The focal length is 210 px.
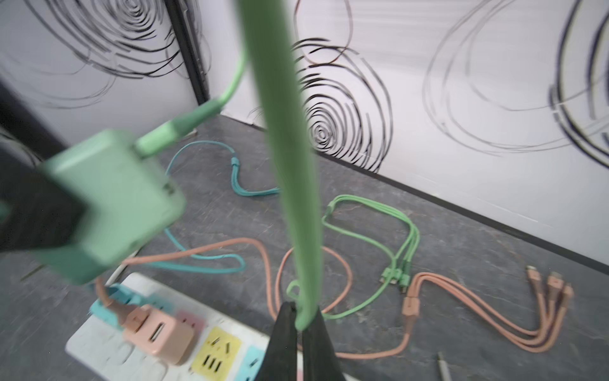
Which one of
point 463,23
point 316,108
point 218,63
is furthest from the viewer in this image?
point 218,63

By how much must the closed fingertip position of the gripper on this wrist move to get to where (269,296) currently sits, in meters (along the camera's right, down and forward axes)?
(-0.035, 0.070, 0.163)

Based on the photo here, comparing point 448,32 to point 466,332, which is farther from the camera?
point 448,32

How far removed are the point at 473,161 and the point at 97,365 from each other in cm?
51.8

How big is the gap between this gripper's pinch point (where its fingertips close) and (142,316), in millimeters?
154

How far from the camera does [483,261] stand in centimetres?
28.3

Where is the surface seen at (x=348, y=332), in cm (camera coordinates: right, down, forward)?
(5.4, 14.4, 23.1)

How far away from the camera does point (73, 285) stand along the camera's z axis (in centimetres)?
27.6

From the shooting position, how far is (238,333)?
206mm

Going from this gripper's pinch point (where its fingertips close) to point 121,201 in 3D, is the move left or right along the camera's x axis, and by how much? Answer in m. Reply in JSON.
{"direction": "left", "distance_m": 0.067}

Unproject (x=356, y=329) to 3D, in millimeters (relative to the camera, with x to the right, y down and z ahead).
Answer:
(64, 143, 232)

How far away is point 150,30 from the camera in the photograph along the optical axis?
534mm

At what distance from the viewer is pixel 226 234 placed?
1.064 ft

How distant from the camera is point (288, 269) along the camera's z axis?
28.3cm

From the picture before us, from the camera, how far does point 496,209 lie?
0.345 meters

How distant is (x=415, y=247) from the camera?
0.975ft

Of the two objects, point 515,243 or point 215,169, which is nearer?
point 515,243

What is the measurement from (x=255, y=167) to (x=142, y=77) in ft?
1.333

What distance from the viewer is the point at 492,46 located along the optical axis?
266 millimetres

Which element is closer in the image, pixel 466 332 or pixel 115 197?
pixel 115 197

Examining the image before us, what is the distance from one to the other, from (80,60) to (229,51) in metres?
0.316

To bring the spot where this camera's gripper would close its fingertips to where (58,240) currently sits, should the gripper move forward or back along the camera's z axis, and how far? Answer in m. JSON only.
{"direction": "back", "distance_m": 0.024}

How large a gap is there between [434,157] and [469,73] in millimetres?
124

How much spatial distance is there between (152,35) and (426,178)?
2.341 feet

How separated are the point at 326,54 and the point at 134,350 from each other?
0.478m

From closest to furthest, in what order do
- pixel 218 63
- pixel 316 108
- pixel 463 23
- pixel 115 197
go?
pixel 115 197
pixel 463 23
pixel 316 108
pixel 218 63

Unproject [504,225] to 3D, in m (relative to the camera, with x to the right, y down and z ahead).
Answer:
(0.328, 0.053, 0.338)
